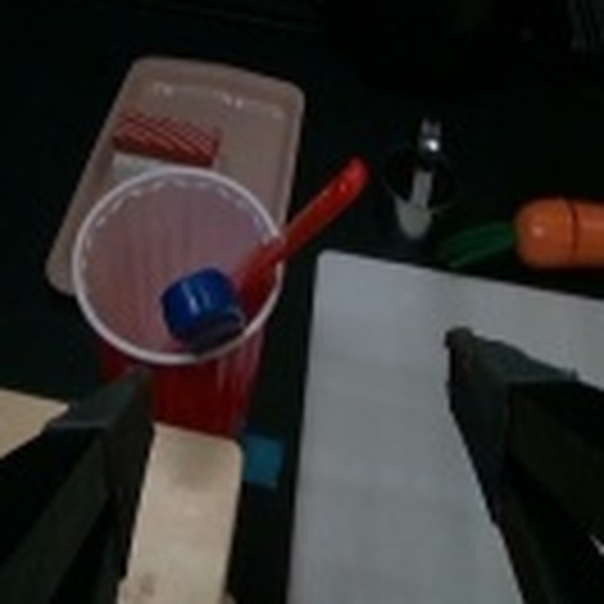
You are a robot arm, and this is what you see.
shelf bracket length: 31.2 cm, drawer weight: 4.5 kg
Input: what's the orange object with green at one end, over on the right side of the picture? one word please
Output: carrot
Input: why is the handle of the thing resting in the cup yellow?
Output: it's not yellow, it's red
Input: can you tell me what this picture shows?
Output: a gripper's dark fingers reach over a dark surface with a red cup holding a red and blue utensil, a pinkish tray, a white board, a toy-looking carrot and some pale wooden pieces.
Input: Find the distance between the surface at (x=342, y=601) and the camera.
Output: 33.6 cm
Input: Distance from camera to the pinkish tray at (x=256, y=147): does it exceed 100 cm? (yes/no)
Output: no
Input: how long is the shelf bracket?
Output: 31.2 cm
